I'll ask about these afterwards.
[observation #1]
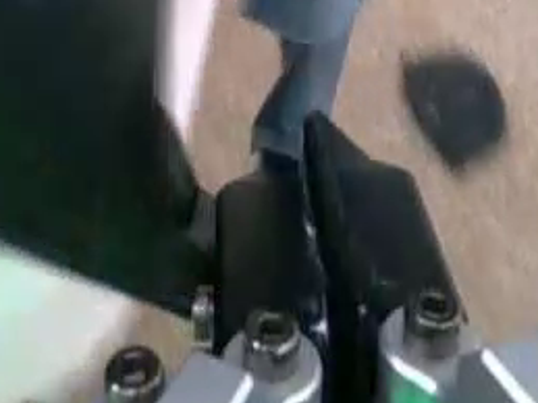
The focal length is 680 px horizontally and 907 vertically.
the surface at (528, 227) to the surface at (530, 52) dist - 3.9 inches
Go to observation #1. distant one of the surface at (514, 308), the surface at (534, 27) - the surface at (534, 27)
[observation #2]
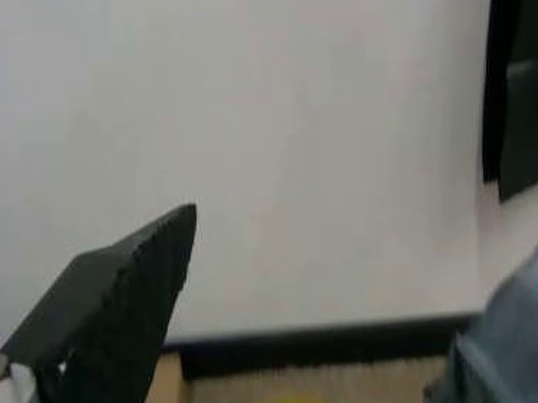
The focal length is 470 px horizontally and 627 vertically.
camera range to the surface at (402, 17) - 18.5 inches
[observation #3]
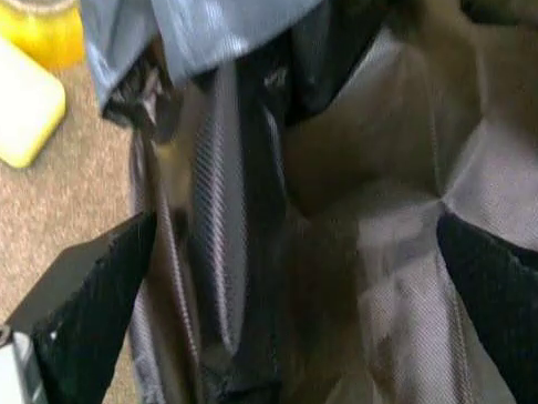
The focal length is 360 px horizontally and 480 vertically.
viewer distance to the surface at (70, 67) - 14.7 inches
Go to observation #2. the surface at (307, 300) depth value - 23.3 inches
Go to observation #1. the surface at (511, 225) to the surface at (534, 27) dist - 4.7 inches
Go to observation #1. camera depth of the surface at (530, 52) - 17.0 inches
